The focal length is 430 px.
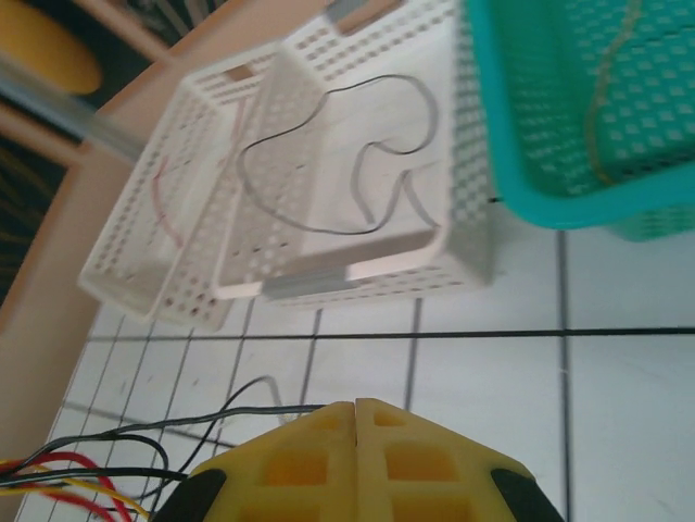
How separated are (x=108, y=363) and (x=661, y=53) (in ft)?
2.27

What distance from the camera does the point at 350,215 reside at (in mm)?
399

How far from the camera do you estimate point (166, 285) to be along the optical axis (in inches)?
15.93

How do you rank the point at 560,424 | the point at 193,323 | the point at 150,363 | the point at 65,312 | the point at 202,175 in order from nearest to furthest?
1. the point at 560,424
2. the point at 193,323
3. the point at 150,363
4. the point at 202,175
5. the point at 65,312

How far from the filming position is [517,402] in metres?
0.25

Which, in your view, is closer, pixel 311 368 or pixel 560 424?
pixel 560 424

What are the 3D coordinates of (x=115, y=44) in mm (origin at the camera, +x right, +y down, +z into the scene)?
(-345, -329, 632)

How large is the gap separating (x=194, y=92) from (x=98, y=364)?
1.397 feet

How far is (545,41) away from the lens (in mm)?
300

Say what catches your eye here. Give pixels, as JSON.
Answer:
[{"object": "cables", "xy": [65, 473]}]

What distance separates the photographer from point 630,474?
0.20 m

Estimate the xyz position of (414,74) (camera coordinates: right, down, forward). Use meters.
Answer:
(0.066, -0.187, 0.419)

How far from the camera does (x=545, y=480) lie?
0.23 meters

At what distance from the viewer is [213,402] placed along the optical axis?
1.389ft

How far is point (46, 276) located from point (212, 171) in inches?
14.19

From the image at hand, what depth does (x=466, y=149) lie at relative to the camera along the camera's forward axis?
0.27 meters

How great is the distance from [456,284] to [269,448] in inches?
8.90

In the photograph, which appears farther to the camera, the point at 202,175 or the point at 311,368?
the point at 202,175
